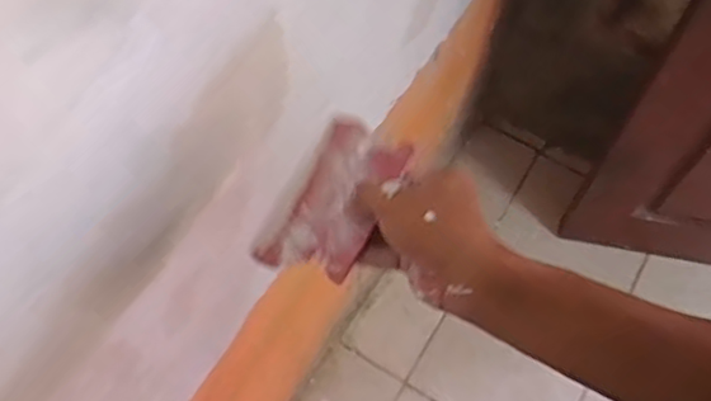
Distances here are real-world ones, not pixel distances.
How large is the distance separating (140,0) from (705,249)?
145.0cm

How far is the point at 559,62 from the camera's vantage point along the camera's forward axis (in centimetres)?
157.6

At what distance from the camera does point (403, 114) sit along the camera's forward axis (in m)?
1.337

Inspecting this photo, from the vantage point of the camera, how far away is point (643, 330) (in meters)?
0.414

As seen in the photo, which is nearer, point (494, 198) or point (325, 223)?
point (325, 223)

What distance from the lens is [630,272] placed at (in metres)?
1.596

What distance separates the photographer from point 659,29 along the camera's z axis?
1.323 meters

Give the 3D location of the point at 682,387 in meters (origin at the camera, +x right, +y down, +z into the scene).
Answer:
(0.186, 0.107, 0.414)

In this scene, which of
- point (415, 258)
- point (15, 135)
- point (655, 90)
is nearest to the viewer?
point (15, 135)

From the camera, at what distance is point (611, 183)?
4.595 feet

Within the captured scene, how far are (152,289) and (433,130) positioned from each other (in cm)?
87.0

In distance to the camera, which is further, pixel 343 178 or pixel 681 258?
pixel 681 258

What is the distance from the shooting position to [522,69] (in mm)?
1655

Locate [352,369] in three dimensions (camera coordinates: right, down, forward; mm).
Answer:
(-6, 333, 1430)

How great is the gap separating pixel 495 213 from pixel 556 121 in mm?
327

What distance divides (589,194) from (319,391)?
26.02 inches

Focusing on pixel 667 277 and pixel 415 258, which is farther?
pixel 667 277

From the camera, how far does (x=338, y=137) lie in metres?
0.563

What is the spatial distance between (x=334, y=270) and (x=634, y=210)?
3.689ft

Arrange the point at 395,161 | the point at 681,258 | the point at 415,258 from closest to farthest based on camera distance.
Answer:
the point at 415,258 → the point at 395,161 → the point at 681,258

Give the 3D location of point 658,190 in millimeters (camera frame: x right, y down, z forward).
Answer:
(578, -18, 1387)

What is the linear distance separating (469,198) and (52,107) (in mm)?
247

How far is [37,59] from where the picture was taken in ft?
1.036
